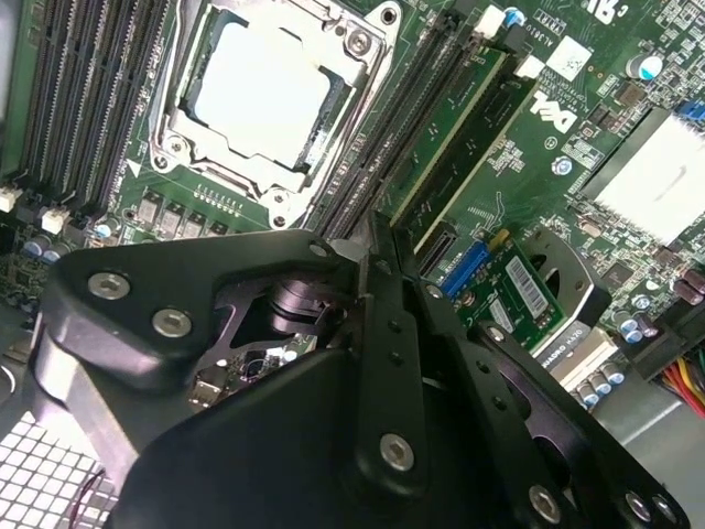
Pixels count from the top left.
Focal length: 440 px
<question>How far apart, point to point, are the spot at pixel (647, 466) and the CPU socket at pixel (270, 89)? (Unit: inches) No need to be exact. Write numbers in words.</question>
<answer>ten inches</answer>
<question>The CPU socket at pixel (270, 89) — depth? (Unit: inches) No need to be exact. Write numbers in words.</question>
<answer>six inches</answer>
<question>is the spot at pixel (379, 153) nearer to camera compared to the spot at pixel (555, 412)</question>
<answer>nope</answer>
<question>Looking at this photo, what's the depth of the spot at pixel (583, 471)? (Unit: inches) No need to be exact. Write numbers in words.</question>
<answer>four inches</answer>
